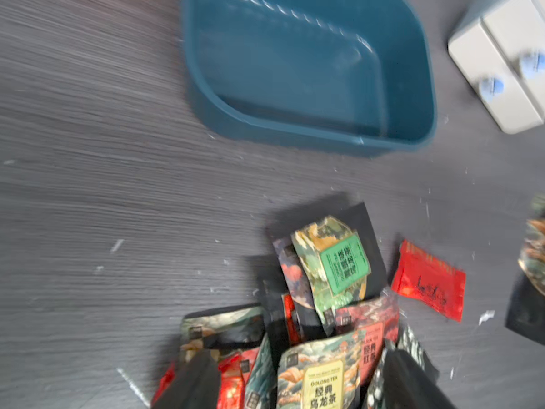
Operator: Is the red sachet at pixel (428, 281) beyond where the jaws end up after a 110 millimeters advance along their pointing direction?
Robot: yes
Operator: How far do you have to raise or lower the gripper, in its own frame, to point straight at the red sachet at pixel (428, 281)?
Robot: 5.5 inches down
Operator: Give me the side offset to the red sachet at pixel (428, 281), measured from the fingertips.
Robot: 5.9 inches to the right
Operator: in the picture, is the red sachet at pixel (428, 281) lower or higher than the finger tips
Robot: higher
